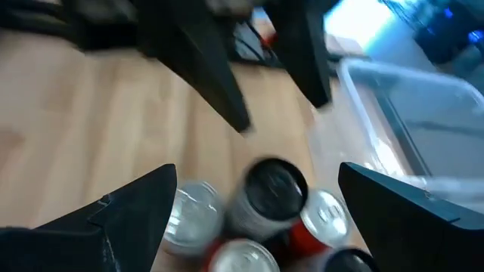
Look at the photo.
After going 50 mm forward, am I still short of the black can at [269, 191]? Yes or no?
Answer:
yes
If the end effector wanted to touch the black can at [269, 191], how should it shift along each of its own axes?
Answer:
In the end effector's frame, the offset from the fingertips to the black can at [269, 191] is 1.2 cm to the right, 5.5 cm down and 7.3 cm forward.
